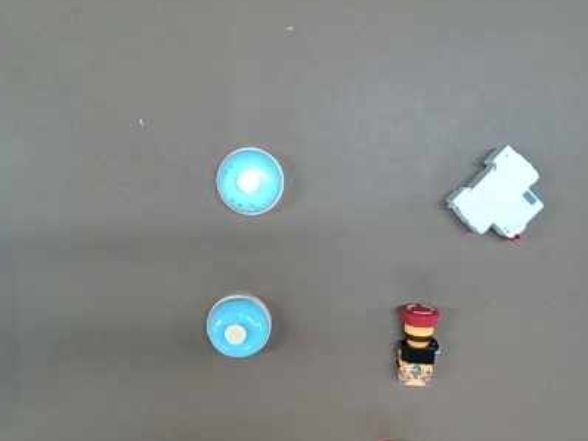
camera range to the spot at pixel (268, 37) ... 0.560 meters
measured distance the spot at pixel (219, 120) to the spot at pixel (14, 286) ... 0.267 meters
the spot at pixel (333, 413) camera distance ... 0.584 meters
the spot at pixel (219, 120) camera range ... 0.569 meters
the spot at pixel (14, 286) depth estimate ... 0.594 meters
